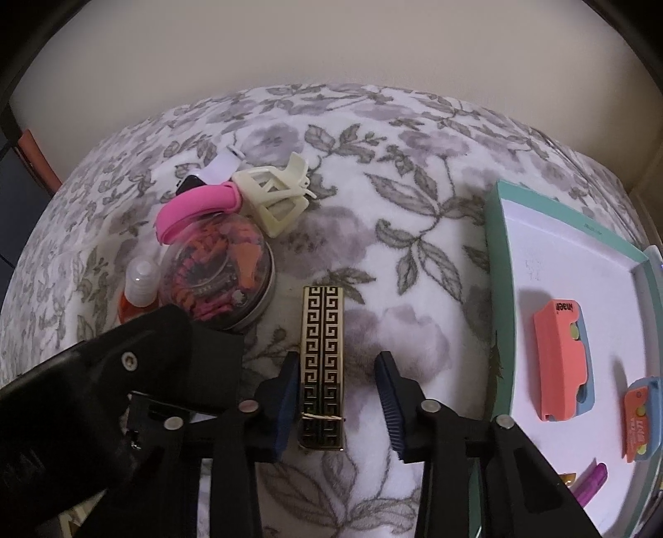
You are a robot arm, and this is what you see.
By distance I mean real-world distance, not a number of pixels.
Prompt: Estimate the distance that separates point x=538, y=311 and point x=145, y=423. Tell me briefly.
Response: Looks like 8.5 in.

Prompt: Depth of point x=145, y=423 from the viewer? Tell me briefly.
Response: Estimated at 3.3 in.

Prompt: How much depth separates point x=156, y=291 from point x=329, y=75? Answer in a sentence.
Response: Point x=329, y=75 is farther by 6.7 in.

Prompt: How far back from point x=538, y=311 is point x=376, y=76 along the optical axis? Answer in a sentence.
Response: The gap is 5.9 in.

